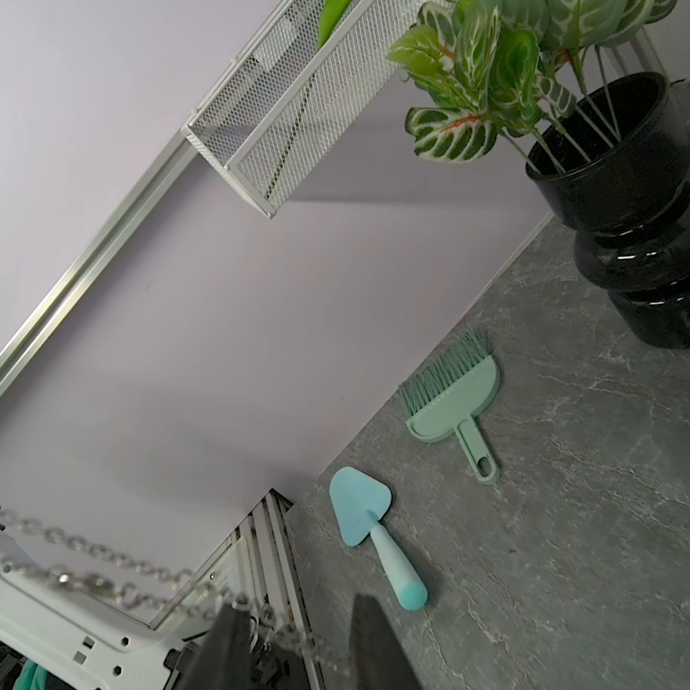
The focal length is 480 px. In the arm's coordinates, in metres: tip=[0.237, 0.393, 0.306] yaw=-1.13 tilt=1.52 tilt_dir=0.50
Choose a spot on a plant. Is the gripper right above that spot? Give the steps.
Plant: pixel (488, 46)
Going straight down, the gripper lands: below the picture
Error right in the picture ≈ 0.148 m
Error up in the picture ≈ 0.297 m
Picture right, in the arm's axes = (cos(yaw), sin(yaw)) = (cos(-1.13), sin(-1.13)) = (0.427, -0.904)
Picture up, in the arm's axes = (-sin(yaw), cos(yaw)) = (0.904, 0.427)
Move = error right * picture right + error up * picture up = 0.148 * (0.427, -0.904) + 0.297 * (0.904, 0.427) = (0.332, -0.007) m
Target = tip + move = (0.237, 0.393) + (0.332, -0.007) = (0.569, 0.386) m
Distance to move = sqrt(0.332^2 + (-0.007)^2) = 0.332 m
Lined up (within 0.02 m)? 0.332 >= 0.02, so no
